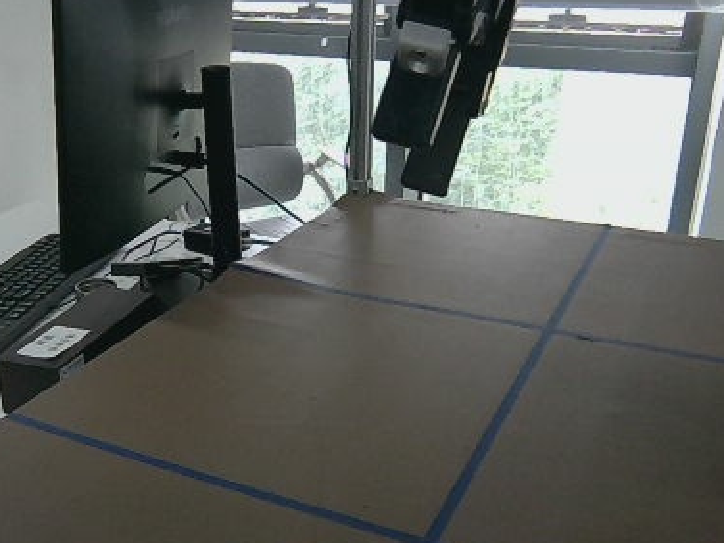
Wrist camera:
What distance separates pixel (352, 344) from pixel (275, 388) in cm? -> 12.3 cm
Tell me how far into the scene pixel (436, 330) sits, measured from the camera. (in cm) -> 97.4 cm
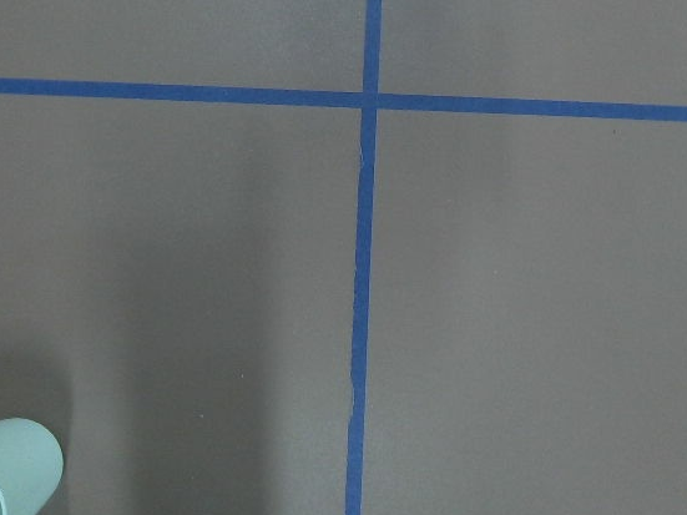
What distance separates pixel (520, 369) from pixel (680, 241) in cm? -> 13.4 cm
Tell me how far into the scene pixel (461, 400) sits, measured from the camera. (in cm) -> 36.9 cm
